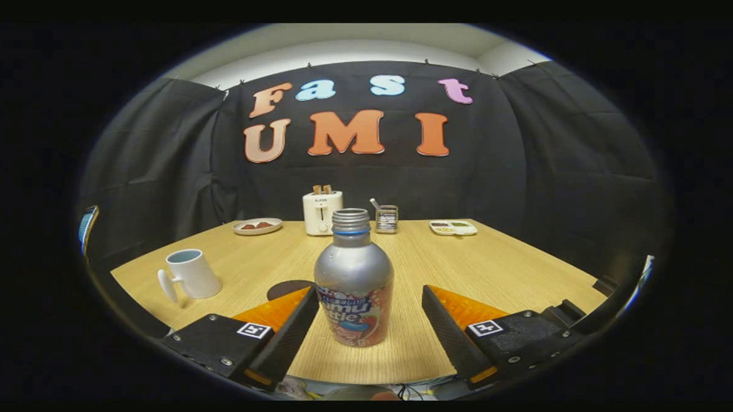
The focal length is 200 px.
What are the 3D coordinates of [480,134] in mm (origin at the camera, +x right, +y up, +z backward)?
(552, 405, -790)

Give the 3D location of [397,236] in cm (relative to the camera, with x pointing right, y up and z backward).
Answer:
(10.0, -11.2, -62.6)

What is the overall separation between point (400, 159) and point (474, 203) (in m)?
0.43

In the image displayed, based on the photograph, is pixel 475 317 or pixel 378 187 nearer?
pixel 475 317

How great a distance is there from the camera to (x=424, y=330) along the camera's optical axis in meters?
0.19

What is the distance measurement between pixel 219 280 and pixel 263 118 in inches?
37.56

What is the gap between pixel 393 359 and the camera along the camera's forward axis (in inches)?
5.63

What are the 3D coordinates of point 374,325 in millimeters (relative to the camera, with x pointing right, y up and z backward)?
(8, -130, -155)

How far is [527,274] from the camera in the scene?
27.4cm

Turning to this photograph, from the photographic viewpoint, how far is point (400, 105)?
31.73 inches

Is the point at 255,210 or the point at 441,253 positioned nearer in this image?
the point at 441,253

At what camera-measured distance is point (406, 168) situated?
0.86 metres

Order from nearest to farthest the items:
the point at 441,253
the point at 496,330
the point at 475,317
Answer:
1. the point at 496,330
2. the point at 475,317
3. the point at 441,253

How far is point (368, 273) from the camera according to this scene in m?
0.14

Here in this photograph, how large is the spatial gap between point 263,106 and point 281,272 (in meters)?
1.01

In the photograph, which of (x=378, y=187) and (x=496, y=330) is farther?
(x=378, y=187)

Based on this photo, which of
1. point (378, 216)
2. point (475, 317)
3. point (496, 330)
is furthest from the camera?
point (378, 216)

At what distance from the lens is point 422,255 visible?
0.45 meters

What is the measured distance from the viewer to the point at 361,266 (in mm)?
143

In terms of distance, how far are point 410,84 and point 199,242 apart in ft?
3.96

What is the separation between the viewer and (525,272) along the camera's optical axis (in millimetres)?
282

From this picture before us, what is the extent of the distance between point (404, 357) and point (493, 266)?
12.22 inches

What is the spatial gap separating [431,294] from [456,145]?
2.890 ft
